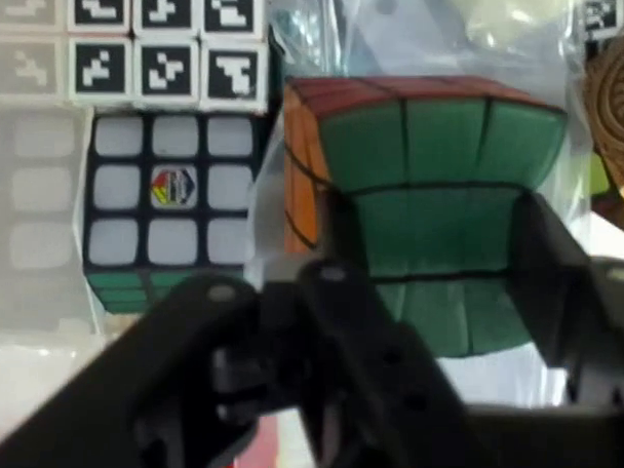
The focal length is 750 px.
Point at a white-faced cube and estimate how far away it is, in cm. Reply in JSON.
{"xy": [234, 62], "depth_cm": 21.4}
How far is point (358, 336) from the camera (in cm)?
10.2
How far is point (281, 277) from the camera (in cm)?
13.6
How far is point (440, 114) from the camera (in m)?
0.15
